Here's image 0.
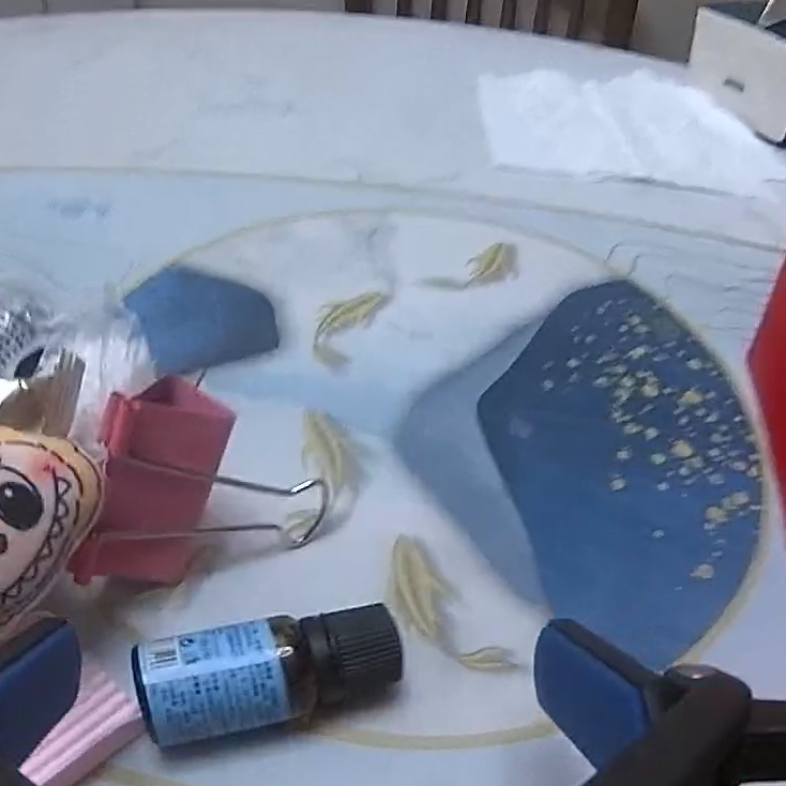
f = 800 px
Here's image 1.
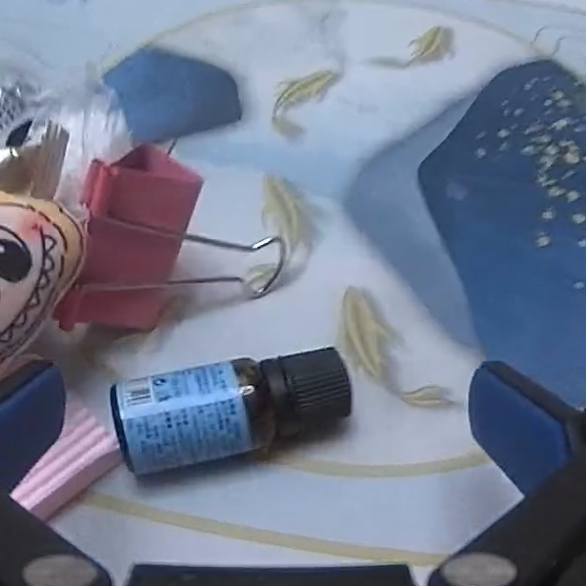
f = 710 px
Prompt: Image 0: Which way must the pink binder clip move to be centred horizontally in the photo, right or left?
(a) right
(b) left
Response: a

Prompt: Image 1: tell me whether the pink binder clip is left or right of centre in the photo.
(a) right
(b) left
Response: b

